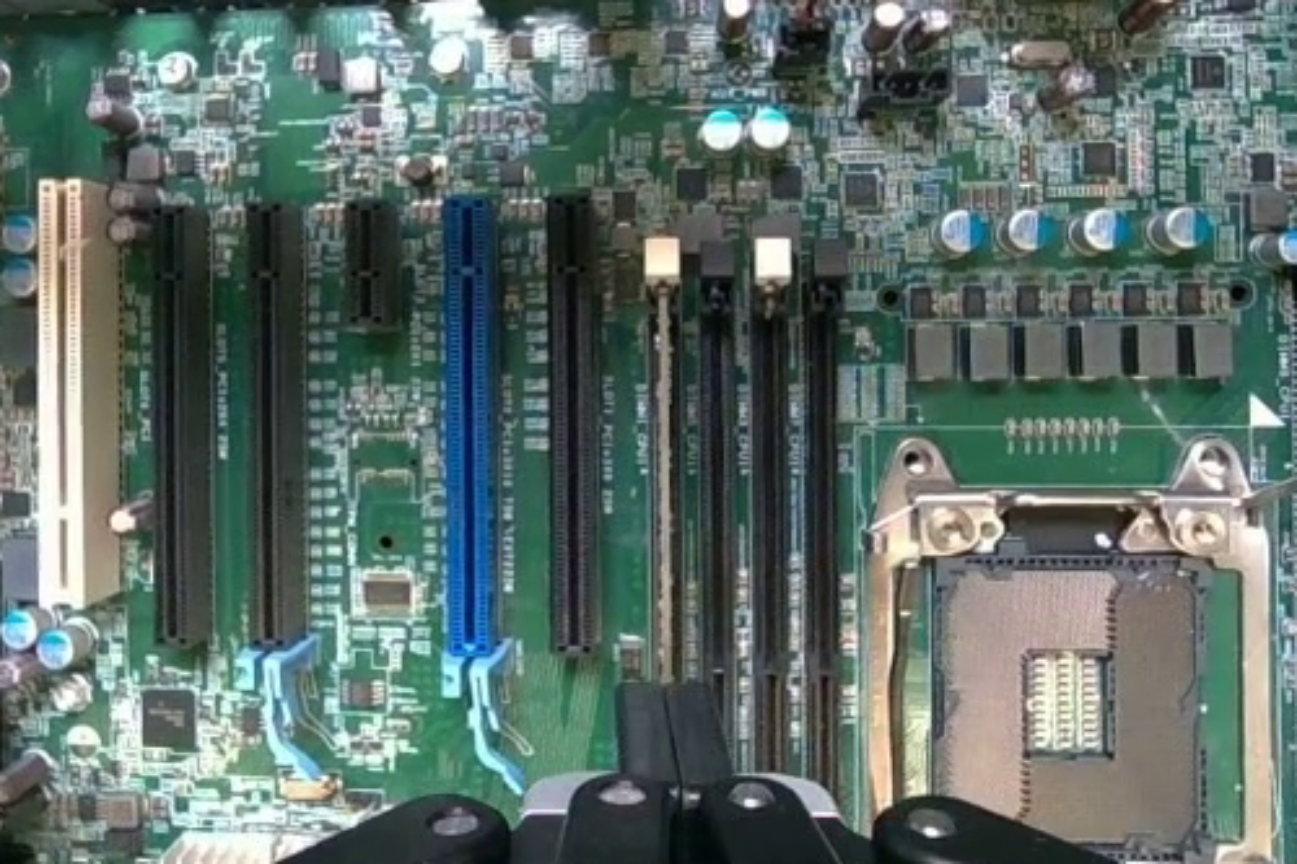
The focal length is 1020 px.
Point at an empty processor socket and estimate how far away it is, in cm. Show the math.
Position in the image: (1067, 675)
Edges: (935, 700), (1197, 706)
Span in the image = sqrt((1197 - 935)**2 + (706 - 700)**2) = 262 px
Actual span ~ 5.0 cm
Depth = focal length * actual span / span in the image = 1020 * 5.0 / 262 = 19.5 cm
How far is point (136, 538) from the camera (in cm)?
21.5
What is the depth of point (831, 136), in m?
0.205
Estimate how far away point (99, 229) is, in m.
0.207
